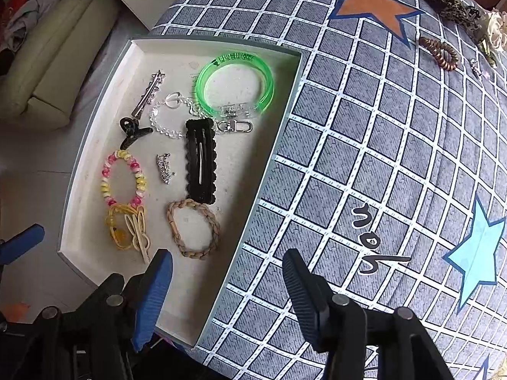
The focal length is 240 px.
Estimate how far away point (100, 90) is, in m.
0.99
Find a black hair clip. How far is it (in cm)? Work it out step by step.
Pixel: (199, 131)
Opposite edges: (200, 119), (201, 203)
Span in the image = √((201 − 200)² + (203 − 119)²) = 84 px
Real span ≈ 8.0 cm
Depth = focal length × real span ÷ span in the image = 240 × 8.0 ÷ 84 = 22.9 cm
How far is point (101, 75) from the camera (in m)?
1.00
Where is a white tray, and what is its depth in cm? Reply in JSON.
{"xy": [87, 247], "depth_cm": 26.8}
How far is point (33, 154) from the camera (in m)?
1.14
